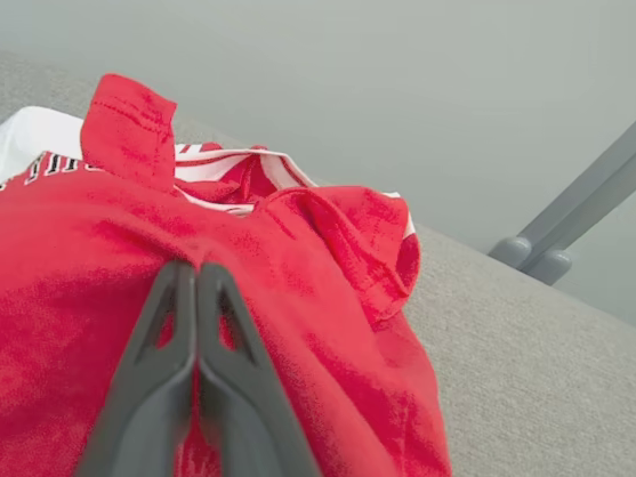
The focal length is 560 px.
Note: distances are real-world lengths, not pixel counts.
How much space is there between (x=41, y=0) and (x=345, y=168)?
0.41 m

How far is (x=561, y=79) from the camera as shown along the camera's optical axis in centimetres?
63.1

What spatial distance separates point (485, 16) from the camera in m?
0.59

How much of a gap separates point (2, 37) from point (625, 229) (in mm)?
776

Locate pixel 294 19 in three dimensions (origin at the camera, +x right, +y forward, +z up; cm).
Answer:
(-2.6, 59.4, 22.8)

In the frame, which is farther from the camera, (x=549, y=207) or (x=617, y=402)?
(x=549, y=207)

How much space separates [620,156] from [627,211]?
8.3 cm

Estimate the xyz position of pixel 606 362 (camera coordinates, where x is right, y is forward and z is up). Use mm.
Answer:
(181, 406, -80)

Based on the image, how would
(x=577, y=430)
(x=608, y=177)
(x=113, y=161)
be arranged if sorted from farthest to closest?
(x=608, y=177), (x=577, y=430), (x=113, y=161)

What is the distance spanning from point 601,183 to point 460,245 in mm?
347

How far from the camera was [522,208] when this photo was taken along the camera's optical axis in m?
0.73

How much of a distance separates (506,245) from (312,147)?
27.3 centimetres

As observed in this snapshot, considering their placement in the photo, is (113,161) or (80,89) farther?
(80,89)

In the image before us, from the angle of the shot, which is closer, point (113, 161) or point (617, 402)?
point (113, 161)

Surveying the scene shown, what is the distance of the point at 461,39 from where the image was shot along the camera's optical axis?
605mm

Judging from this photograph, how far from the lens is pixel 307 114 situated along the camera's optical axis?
66.1 cm

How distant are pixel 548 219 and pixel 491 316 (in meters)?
0.40

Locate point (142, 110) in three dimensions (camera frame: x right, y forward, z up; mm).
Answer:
(-75, 232, 56)

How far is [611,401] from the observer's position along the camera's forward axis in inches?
14.72

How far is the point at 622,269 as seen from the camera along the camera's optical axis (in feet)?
2.58

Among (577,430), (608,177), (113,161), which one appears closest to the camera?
(113,161)

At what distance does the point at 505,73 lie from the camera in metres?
0.63

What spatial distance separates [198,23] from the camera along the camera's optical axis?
59.5 cm
